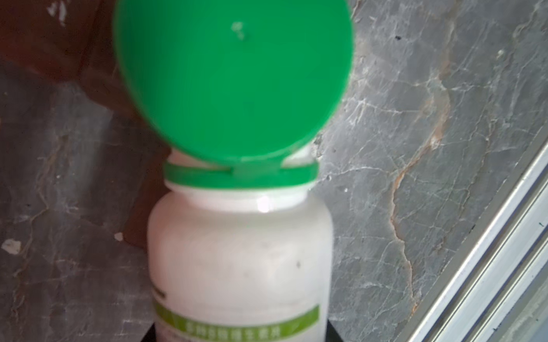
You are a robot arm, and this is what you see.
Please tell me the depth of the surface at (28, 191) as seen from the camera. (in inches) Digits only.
3.7
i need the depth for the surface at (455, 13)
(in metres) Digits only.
0.132
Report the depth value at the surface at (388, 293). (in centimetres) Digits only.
16.3
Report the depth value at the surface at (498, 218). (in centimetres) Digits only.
17.3
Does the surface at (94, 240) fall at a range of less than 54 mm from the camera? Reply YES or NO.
NO
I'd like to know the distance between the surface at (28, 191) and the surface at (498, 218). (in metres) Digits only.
0.244
